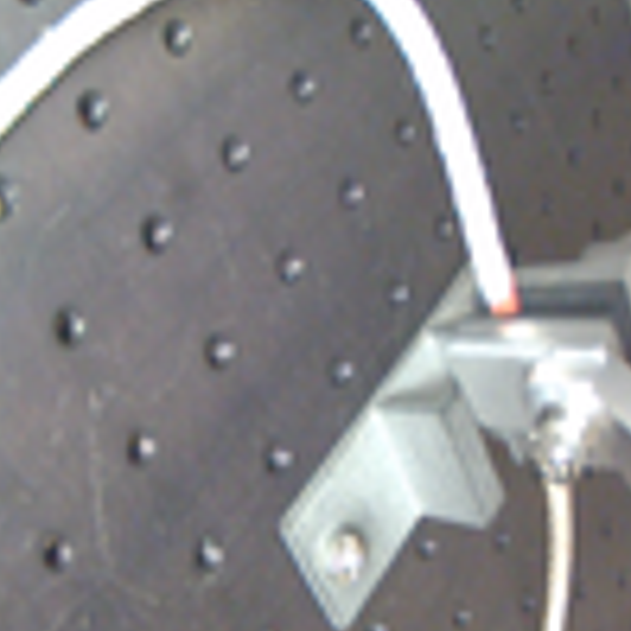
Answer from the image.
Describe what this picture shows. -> A silvery angled bracket is fixed to a dark surface covered in a regular pattern of small round holes or dots, with pale cables or tubes nearby.
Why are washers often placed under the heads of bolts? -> They spread the clamping load over a wider area and help protect the surface.
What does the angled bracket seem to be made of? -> It seems to be made of metal.
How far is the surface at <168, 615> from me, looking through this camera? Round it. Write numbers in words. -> fourteen centimetres
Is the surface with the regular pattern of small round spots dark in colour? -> Yes, it's dark.
